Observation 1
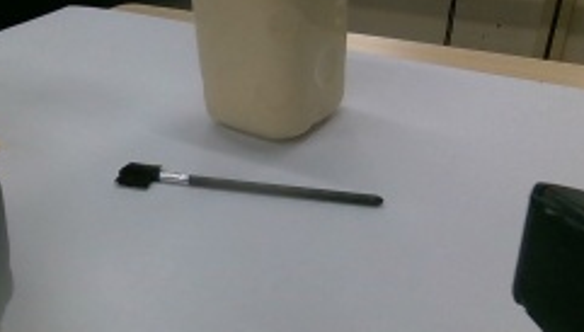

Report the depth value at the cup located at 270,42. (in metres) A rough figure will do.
Looks like 0.32 metres.
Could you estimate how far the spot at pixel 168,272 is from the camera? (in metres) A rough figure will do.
Depth: 0.26 metres.
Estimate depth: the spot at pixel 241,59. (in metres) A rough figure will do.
Close to 0.33 metres.
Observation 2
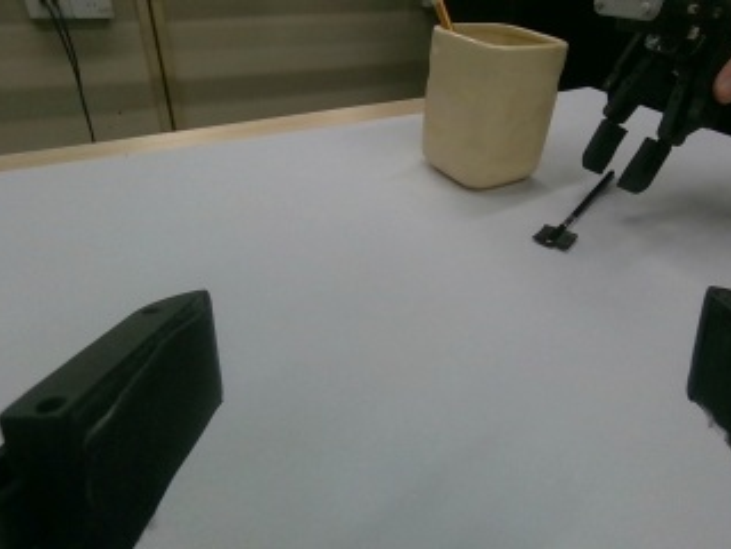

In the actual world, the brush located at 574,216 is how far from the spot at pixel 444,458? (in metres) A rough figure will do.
Just about 0.24 metres.
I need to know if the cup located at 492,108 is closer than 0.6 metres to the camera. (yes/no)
yes
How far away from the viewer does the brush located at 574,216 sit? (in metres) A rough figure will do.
I'd estimate 0.36 metres.
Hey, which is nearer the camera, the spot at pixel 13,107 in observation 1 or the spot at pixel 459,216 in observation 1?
It looks like the spot at pixel 459,216 in observation 1 is nearer.
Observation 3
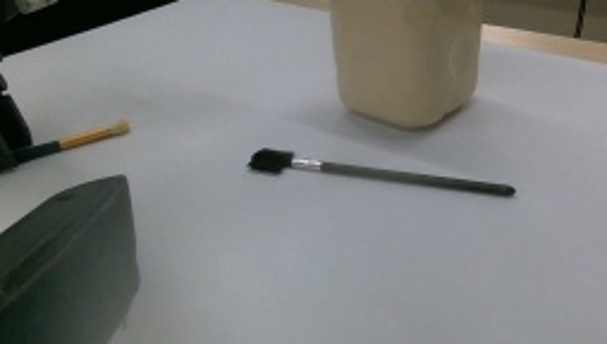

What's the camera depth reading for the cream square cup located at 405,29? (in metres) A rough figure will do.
Somewhere near 0.30 metres.
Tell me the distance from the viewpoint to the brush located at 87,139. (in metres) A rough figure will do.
Estimated at 0.39 metres.
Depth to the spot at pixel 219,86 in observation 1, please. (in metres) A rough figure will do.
The depth is 0.35 metres.
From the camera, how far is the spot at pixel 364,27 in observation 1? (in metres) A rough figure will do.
It's roughly 1.65 metres from the lens.
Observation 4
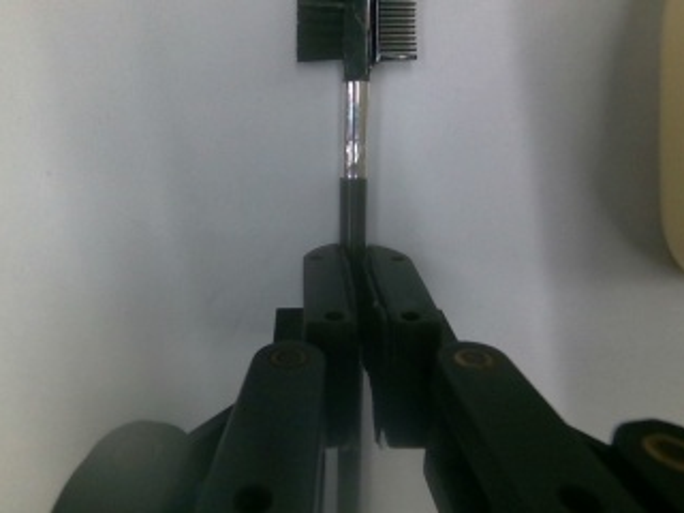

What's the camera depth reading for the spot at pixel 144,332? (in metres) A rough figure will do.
Depth: 0.11 metres.
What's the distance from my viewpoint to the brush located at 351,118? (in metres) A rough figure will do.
0.10 metres.
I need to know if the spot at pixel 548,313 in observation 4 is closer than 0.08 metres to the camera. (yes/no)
no
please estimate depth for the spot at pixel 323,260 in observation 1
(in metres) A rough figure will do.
It's roughly 0.26 metres from the lens.
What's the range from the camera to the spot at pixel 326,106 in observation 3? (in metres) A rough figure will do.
0.40 metres, roughly.
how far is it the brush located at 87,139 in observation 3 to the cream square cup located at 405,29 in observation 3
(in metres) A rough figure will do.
~0.24 metres
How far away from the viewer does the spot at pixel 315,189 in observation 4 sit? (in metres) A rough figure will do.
0.11 metres from the camera.
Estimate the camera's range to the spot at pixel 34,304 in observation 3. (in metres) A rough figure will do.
The spot at pixel 34,304 in observation 3 sits about 0.06 metres away.
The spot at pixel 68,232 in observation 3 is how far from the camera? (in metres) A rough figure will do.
0.07 metres or so.
